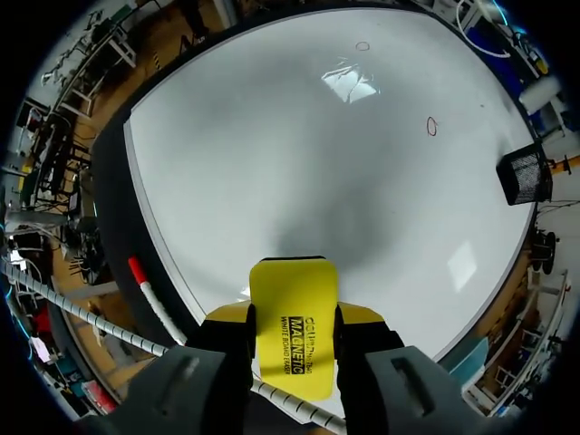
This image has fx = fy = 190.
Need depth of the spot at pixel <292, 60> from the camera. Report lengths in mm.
186 millimetres.
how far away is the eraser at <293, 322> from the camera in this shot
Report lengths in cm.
9 centimetres.
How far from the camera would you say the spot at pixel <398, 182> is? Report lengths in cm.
17 centimetres.
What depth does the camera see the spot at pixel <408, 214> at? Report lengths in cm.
17 centimetres.
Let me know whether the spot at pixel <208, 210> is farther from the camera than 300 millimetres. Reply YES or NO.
NO.
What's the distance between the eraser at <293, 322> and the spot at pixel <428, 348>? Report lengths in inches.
8 inches.
